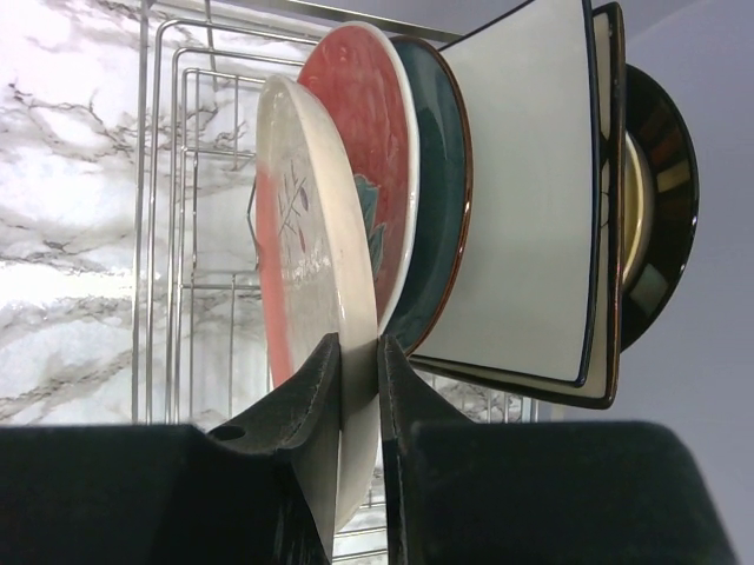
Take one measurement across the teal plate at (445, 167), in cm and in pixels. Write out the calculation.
Physical size ≈ 15.3 cm
Opposite edges: (427, 335), (433, 48)
Apparent size = √((433 − 427)² + (335 − 48)²) = 287 px
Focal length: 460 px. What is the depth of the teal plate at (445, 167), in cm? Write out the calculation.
Distance = focal length × physical size ÷ apparent size = 460 × 15.3 ÷ 287 = 24.5 cm
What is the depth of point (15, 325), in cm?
34.8
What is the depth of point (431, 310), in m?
0.237
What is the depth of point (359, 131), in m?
0.261
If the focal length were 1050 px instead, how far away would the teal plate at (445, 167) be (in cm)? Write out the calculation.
Distance = focal length × physical size ÷ apparent size = 1050 × 15.3 ÷ 287 = 56.0 cm
